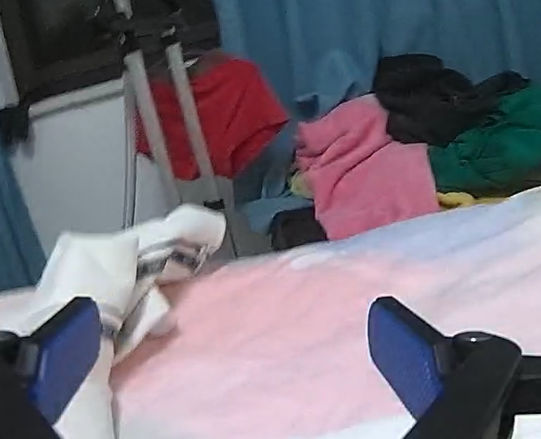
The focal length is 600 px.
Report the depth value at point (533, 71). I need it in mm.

1466mm

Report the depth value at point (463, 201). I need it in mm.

1123mm

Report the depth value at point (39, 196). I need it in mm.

1906mm

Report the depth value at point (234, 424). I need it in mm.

425mm

